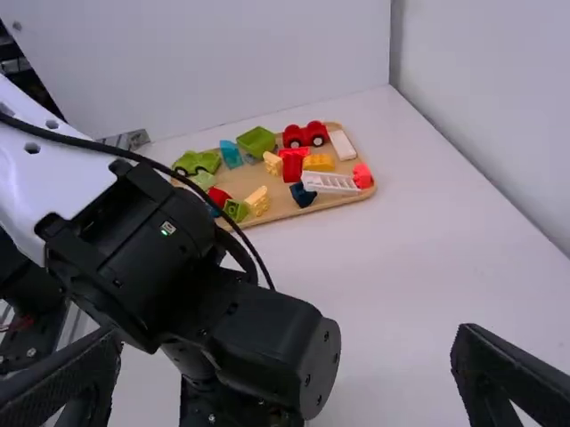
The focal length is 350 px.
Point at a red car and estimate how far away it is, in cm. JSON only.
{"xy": [297, 137], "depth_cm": 72.3}
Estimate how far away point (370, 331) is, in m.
0.43
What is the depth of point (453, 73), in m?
0.65
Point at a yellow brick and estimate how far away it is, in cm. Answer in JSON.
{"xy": [315, 162], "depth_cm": 66.0}
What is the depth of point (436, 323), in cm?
41.9
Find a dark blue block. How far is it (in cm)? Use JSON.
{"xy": [304, 197], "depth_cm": 58.7}
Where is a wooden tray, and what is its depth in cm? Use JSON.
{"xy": [240, 181], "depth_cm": 68.8}
